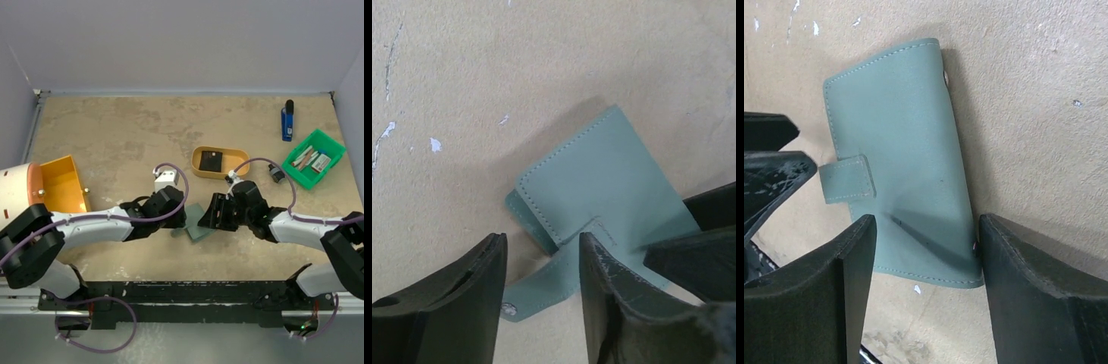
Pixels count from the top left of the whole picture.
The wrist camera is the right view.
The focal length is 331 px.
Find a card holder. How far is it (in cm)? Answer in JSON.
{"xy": [898, 137], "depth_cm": 14.7}
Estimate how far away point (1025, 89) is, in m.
0.123
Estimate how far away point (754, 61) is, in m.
0.243
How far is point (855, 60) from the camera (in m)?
0.176
